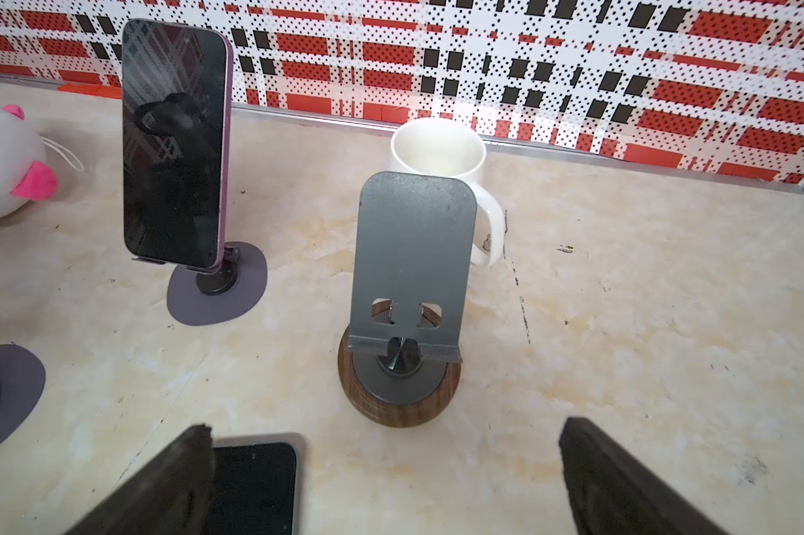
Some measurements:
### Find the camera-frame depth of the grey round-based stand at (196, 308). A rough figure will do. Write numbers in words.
Thirty centimetres.

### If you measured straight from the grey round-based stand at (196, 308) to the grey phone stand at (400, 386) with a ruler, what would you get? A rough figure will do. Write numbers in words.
Eighteen centimetres.

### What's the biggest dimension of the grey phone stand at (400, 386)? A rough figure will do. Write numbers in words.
Sixteen centimetres.

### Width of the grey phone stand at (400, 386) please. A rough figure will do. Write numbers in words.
Seven centimetres.

